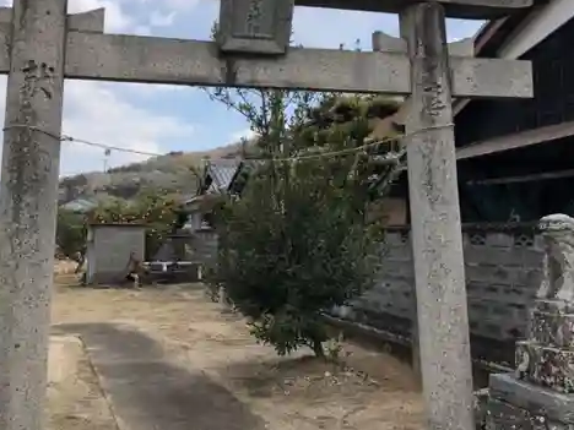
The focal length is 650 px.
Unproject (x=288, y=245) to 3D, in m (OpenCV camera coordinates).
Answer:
(0.02, 0.40, 8.64)

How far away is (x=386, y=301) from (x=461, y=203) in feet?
8.41

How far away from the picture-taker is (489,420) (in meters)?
5.62

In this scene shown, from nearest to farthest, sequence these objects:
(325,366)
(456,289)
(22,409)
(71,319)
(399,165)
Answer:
(22,409), (456,289), (325,366), (399,165), (71,319)

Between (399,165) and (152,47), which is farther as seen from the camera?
(399,165)

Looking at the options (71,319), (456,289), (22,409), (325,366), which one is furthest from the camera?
(71,319)

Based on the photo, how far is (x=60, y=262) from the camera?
120 feet

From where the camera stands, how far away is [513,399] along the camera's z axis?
211 inches

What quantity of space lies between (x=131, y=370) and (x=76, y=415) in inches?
97.4

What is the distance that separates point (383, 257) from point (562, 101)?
3.61 meters

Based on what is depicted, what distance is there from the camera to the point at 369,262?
30.0 feet

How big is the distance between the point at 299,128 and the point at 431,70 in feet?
18.6

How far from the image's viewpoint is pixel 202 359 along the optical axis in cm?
1050

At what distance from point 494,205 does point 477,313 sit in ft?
12.0

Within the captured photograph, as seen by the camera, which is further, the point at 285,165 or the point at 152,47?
the point at 285,165

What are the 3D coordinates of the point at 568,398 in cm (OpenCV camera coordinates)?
(200, 131, 485)

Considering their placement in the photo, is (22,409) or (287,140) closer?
(22,409)

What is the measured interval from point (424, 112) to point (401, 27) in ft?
2.64

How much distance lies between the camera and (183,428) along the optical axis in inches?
268

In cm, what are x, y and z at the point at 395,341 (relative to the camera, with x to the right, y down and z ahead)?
(165, 192, 1015)

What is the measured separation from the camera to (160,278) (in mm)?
24291

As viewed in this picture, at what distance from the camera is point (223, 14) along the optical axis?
496 centimetres

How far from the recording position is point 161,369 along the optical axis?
9761 mm
